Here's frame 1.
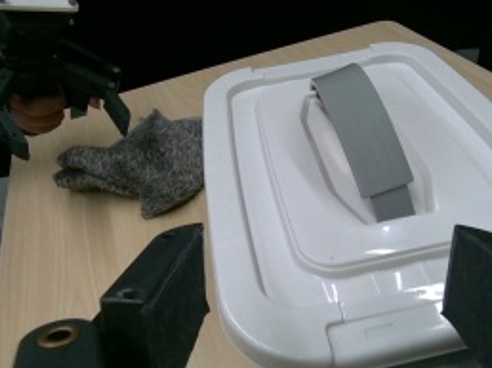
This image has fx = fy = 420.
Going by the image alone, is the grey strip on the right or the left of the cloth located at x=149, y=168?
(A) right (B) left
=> A
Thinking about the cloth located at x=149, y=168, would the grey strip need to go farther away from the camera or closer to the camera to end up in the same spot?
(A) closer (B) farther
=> B
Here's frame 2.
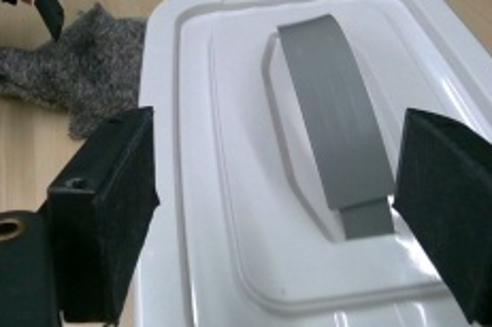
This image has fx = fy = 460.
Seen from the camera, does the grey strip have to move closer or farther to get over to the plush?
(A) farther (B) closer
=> A
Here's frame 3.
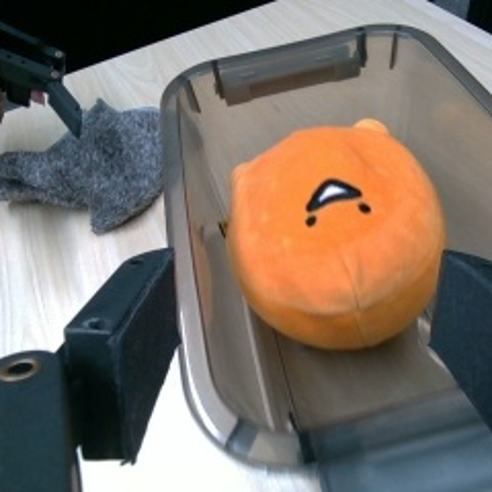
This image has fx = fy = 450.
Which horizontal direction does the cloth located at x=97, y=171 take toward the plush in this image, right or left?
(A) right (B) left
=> A
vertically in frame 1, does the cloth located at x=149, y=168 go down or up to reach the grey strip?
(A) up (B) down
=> A
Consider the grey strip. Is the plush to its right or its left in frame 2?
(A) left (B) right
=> A
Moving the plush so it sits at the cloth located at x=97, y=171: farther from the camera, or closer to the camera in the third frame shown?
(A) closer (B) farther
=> B
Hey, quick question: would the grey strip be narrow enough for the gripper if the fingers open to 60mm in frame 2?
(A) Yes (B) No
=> A
